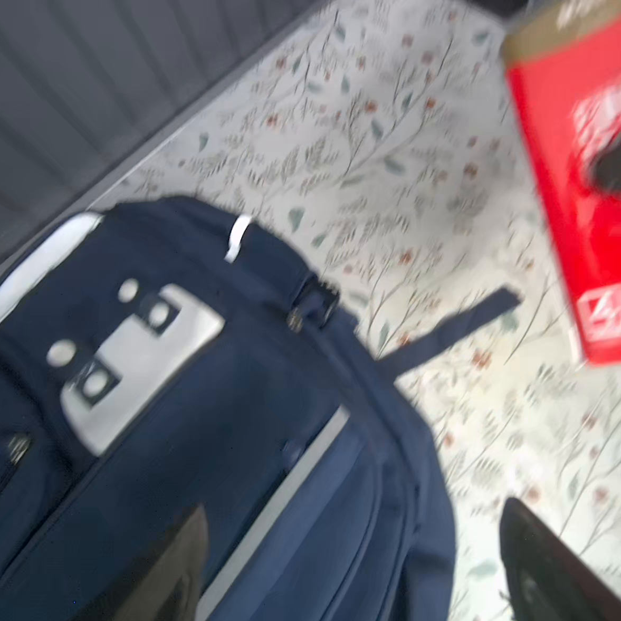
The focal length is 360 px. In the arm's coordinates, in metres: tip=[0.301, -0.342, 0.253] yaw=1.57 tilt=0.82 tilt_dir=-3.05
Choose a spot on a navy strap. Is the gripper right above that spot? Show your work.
Navy strap: at (454, 328)
Where the gripper would land: (368, 483)
Error right in the image ≈ 0.085 m
Error up in the image ≈ 0.126 m
Image right, in the arm's axes = (cos(yaw), sin(yaw)) = (cos(1.57), sin(1.57)) = (0.001, 1.000)
Image up, in the arm's axes = (-sin(yaw), cos(yaw)) = (-1.000, 0.001)
Move = error right × image right + error up × image up = 0.085 × (0.001, 1.000) + 0.126 × (-1.000, 0.001) = (-0.126, 0.085) m
Goal = tip + move = (0.301, -0.342) + (-0.126, 0.085) = (0.175, -0.257) m
Distance to move = √((-0.126)² + 0.085²) = 0.152 m
Lined up (within 0.02 m)? 0.152 ≥ 0.02, so no
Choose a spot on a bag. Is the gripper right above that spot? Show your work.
Bag: at (162, 376)
Where the gripper would land: (368, 483)
Error right in the image ≈ -0.140 m
Error up in the image ≈ 0.063 m
Image right, in the arm's axes = (cos(yaw), sin(yaw)) = (cos(1.57), sin(1.57)) = (0.001, 1.000)
Image up, in the arm's axes = (-sin(yaw), cos(yaw)) = (-1.000, 0.001)
Move = error right × image right + error up × image up = -0.140 × (0.001, 1.000) + 0.063 × (-1.000, 0.001) = (-0.063, -0.140) m
Goal = tip + move = (0.301, -0.342) + (-0.063, -0.140) = (0.238, -0.482) m
Distance to move = √((-0.063)² + (-0.140)²) = 0.154 m
Lined up (within 0.02 m)? 0.154 ≥ 0.02, so no
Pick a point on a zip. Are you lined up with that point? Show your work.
Zip: at (18, 445)
Where the gripper would land: (368, 483)
Error right in the image ≈ -0.229 m
Error up in the image ≈ 0.022 m
Image right, in the arm's axes = (cos(yaw), sin(yaw)) = (cos(1.57), sin(1.57)) = (0.001, 1.000)
Image up, in the arm's axes = (-sin(yaw), cos(yaw)) = (-1.000, 0.001)
Move = error right × image right + error up × image up = -0.229 × (0.001, 1.000) + 0.022 × (-1.000, 0.001) = (-0.022, -0.229) m
Goal = tip + move = (0.301, -0.342) + (-0.022, -0.229) = (0.279, -0.571) m
Distance to move = √((-0.022)² + (-0.229)²) = 0.230 m
Lined up (within 0.02 m)? 0.230 ≥ 0.02, so no
